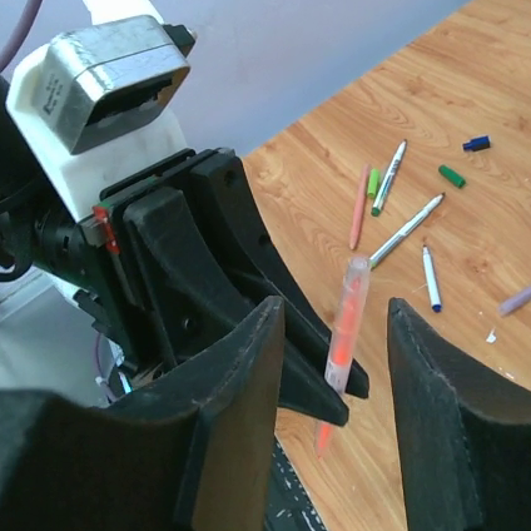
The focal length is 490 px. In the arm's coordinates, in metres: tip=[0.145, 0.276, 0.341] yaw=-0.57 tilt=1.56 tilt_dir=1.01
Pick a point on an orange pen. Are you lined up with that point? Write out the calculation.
Orange pen: pixel (356, 283)
Spot straight below the gripper: (450, 515)
Offset right in the image ≈ 0.008 m, after correcting for the viewing angle (in raw pixels, the point is left of the landing spot)
Offset up in the image ≈ 0.018 m
Image right, in the arm's axes = (cos(yaw), sin(yaw)) = (cos(-0.57), sin(-0.57)) = (0.842, -0.540)
Image up, in the arm's axes = (-sin(yaw), cos(yaw)) = (0.540, 0.842)
Move = offset right · image right + offset up · image up = 0.008 · (0.842, -0.540) + 0.018 · (0.540, 0.842) = (0.016, 0.011) m
Target = tip + move = (0.145, 0.276) + (0.016, 0.011) = (0.161, 0.287) m
Distance to move = √(0.016² + 0.011²) = 0.019 m
Lined up (within 0.02 m)? 0.019 < 0.02, so yes
